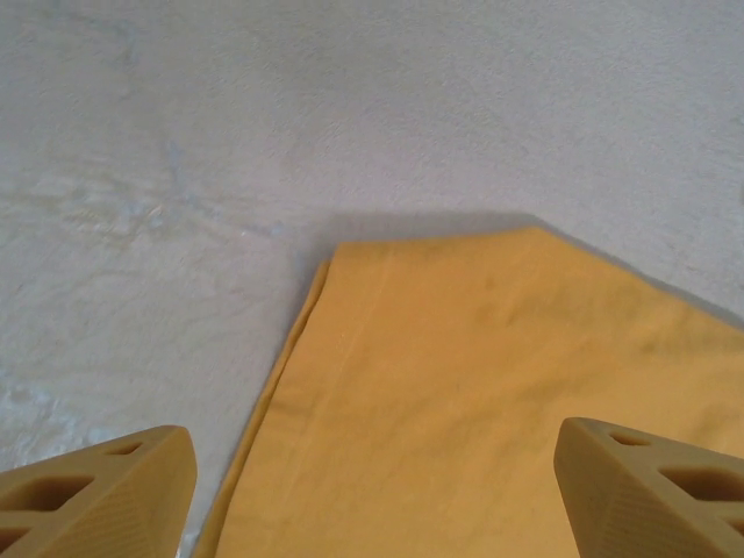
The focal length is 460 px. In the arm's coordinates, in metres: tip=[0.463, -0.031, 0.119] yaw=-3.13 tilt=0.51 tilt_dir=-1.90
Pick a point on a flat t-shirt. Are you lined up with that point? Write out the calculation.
Flat t-shirt: pixel (464, 384)
Where the gripper would land: (328, 363)
Error right in the image ≈ 0.060 m
Error up in the image ≈ -0.011 m
Image right, in the arm's axes = (cos(yaw), sin(yaw)) = (cos(-3.13), sin(-3.13)) = (-1.000, -0.012)
Image up, in the arm's axes = (-sin(yaw), cos(yaw)) = (0.012, -1.000)
Move = error right × image right + error up × image up = 0.060 × (-1.000, -0.012) + (-0.011) × (0.012, -1.000) = (-0.060, 0.010) m
New position = tip + move = (0.463, -0.031) + (-0.060, 0.010) = (0.403, -0.021) m
Length of the move = √((-0.060)² + 0.010²) = 0.061 m
Lined up (within 0.02 m)? 0.061 ≥ 0.02, so no
